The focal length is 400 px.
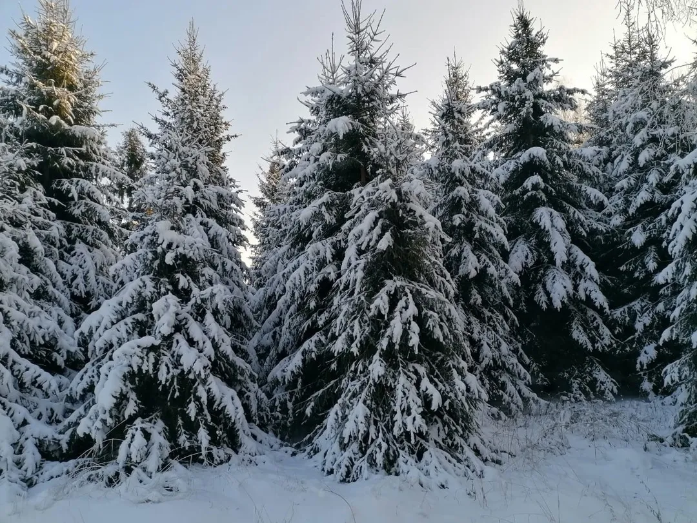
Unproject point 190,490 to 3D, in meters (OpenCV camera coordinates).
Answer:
(-2.74, 3.98, 6.86)

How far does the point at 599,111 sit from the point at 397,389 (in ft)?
65.0

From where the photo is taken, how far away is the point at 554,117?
13211 millimetres

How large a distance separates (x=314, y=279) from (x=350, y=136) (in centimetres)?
388

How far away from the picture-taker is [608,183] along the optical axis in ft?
53.3

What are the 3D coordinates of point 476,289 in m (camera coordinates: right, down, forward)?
(3.94, 0.86, 12.14)

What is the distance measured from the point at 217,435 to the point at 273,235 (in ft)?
22.4

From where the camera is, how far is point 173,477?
7.16 metres

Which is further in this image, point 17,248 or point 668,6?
point 17,248

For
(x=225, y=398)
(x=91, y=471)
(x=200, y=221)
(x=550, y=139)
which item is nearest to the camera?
(x=91, y=471)

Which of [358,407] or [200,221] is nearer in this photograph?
[358,407]

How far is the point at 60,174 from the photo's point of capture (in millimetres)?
12531

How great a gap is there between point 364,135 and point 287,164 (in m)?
2.84

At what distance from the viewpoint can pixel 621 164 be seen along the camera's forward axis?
14430mm

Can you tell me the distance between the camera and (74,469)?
24.3 feet

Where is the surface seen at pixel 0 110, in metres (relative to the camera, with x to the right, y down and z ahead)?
(-10.58, -4.61, 12.03)

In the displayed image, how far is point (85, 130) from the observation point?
12.5m

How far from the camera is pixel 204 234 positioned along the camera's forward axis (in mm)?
9875

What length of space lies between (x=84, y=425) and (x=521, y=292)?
41.1ft

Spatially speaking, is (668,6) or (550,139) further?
(550,139)

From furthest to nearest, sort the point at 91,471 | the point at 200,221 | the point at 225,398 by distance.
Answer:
the point at 200,221 → the point at 225,398 → the point at 91,471

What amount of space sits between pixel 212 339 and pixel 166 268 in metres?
1.91

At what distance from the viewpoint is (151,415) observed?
806cm
